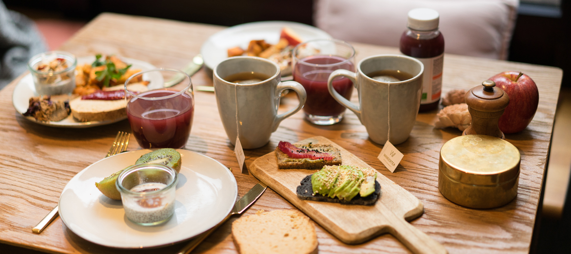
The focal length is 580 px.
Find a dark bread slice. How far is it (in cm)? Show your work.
Position in the image: (357, 199)
Endpoints: (296, 190), (378, 199)
Size in the image = √((378 - 296)² + (199 - 190)²) = 82 px
True size ≈ 9.2 cm
Depth = focal length × true size / size in the image = 580 × 9.2 / 82 = 65.1 cm
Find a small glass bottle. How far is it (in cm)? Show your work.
Position in the image: (425, 52)
Endpoints: (419, 8), (433, 108)
Size in the image = √((433 - 419)² + (108 - 8)²) = 101 px
True size ≈ 13.6 cm
Depth = focal length × true size / size in the image = 580 × 13.6 / 101 = 78.1 cm
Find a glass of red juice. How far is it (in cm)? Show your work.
Position in the image: (318, 75)
Endpoints: (323, 39), (323, 124)
Size in the image = 124 - 39 = 85 px
True size ≈ 11.9 cm
Depth = focal length × true size / size in the image = 580 × 11.9 / 85 = 81.2 cm
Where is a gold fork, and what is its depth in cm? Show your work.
Position in the image: (113, 151)
Endpoints: (35, 232), (129, 133)
Size in the image = √((129 - 35)² + (232 - 133)²) = 137 px
True size ≈ 18.0 cm
Depth = focal length × true size / size in the image = 580 × 18.0 / 137 = 76.2 cm
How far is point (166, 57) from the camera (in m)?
1.021
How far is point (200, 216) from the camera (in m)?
0.629
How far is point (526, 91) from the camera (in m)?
0.731
